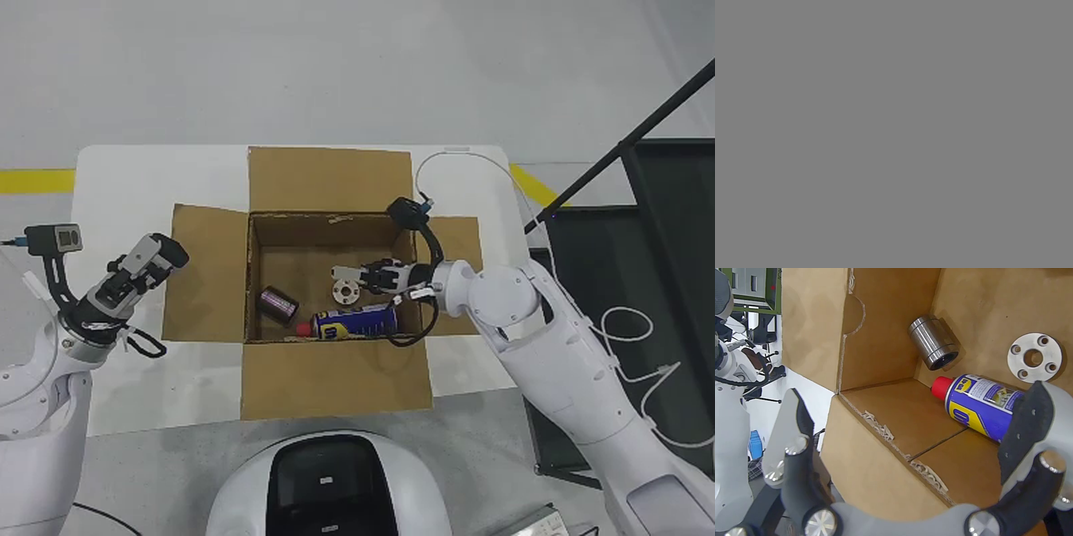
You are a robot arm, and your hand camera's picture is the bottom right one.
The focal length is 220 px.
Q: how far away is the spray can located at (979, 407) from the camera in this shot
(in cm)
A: 25 cm
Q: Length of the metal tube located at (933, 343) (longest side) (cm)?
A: 8 cm
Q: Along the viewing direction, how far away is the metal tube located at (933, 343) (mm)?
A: 312 mm
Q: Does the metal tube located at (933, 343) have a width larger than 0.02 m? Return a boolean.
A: true
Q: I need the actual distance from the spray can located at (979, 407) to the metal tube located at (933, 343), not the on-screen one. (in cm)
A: 12 cm
